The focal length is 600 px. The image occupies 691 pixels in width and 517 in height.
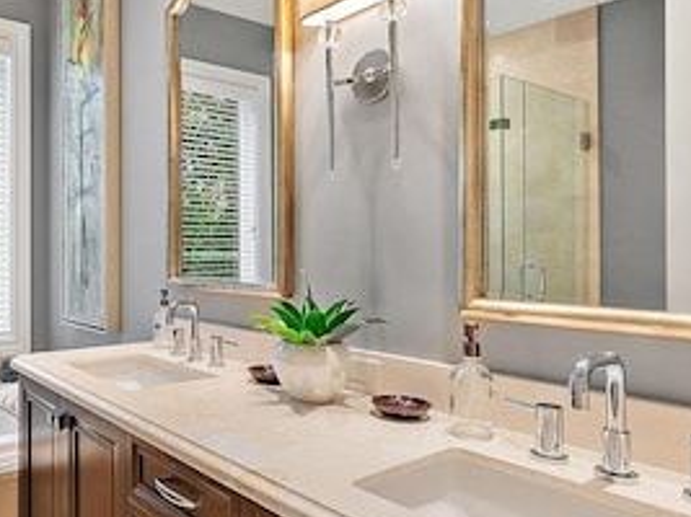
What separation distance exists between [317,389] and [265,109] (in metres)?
0.84

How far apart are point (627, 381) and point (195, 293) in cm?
128

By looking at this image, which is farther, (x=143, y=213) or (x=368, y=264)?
(x=143, y=213)

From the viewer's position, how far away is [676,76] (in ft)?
3.61

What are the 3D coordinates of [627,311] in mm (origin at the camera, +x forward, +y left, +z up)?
(1144, -418, -82)

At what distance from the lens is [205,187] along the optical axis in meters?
1.91

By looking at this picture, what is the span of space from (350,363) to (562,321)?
0.47 meters

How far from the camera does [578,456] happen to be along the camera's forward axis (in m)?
1.11

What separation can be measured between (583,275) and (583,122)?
0.87 ft

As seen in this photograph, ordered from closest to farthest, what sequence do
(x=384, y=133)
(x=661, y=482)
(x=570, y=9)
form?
1. (x=661, y=482)
2. (x=570, y=9)
3. (x=384, y=133)

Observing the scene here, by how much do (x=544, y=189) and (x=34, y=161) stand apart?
8.36 feet

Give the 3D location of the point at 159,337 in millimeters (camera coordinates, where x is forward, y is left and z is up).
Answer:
(1981, 658, -271)

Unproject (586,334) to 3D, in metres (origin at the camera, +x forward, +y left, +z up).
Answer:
(1.19, -0.38, -0.13)

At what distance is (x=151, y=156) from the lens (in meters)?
2.15

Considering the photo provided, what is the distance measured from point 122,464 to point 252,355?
0.62 metres

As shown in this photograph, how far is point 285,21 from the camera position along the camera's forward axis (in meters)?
1.68

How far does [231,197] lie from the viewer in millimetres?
1829

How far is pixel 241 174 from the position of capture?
1796mm

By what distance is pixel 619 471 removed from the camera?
1.01m

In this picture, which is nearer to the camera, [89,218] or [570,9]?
[570,9]

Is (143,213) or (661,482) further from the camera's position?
(143,213)

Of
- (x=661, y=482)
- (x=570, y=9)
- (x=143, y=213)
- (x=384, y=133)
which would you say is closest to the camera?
(x=661, y=482)

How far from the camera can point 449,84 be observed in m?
1.37
